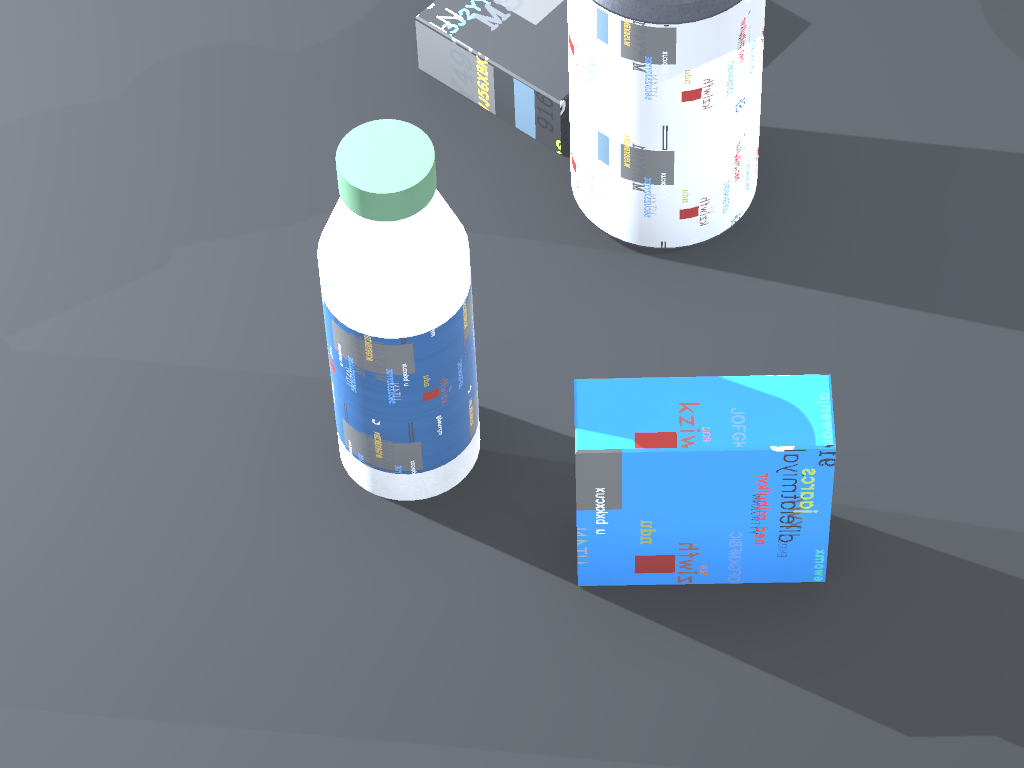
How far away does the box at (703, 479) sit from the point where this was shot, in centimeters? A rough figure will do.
105

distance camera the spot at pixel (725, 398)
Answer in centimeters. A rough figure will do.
105

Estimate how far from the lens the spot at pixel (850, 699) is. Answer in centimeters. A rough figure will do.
107

